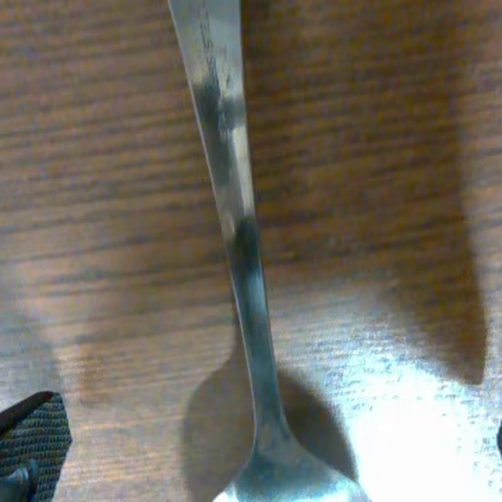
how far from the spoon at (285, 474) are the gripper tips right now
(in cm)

1.6 cm

